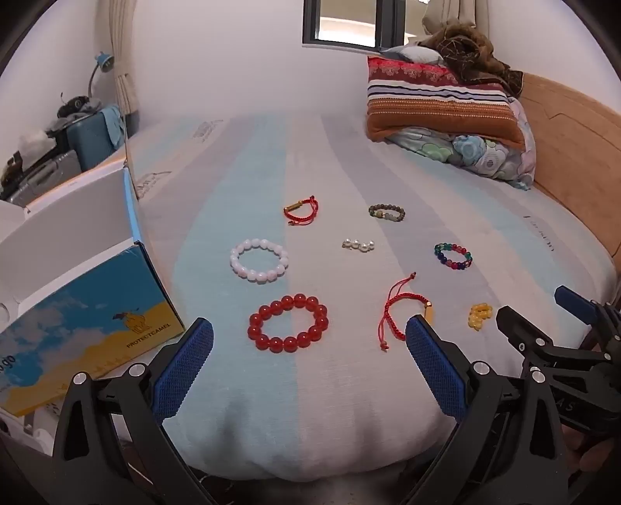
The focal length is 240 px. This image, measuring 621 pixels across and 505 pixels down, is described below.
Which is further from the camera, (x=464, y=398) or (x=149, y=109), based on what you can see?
(x=149, y=109)

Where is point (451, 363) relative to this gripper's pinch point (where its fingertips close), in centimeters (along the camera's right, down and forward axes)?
(5.1, 0.4, -6.3)

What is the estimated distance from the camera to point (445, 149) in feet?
2.515

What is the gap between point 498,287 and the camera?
0.280 metres

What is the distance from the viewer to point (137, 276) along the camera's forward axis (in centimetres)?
14.9

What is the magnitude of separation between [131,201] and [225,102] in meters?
1.177

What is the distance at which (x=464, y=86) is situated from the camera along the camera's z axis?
63.6 cm

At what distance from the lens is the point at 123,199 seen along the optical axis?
0.279 meters

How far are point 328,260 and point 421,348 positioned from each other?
217mm

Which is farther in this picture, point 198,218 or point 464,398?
point 198,218

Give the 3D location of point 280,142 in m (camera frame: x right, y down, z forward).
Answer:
(-0.097, -0.389, 0.758)

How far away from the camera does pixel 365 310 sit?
250 mm

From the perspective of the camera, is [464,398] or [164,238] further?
[164,238]

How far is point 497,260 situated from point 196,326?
1.485 ft

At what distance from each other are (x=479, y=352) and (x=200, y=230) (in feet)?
1.355

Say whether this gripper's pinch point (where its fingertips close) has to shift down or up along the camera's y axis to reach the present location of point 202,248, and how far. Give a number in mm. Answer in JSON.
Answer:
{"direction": "up", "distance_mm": 45}

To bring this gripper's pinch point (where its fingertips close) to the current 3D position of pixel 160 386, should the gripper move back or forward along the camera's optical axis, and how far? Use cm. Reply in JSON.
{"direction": "back", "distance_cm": 7.2}

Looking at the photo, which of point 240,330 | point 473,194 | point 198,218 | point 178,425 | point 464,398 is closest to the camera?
point 464,398

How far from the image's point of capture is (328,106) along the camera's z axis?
3.635 ft

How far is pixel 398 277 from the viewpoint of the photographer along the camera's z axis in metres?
0.288

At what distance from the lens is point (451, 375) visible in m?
0.064

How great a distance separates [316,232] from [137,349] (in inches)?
10.91

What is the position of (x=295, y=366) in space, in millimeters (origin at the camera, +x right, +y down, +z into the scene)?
(-12, 101, 201)

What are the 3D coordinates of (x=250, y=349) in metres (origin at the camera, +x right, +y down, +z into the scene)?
(-0.055, 0.089, 0.210)

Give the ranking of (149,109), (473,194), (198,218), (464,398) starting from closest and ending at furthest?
(464,398)
(198,218)
(473,194)
(149,109)

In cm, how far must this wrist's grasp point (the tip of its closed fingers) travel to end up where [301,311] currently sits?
11.7

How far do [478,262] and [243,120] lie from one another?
111.4 cm
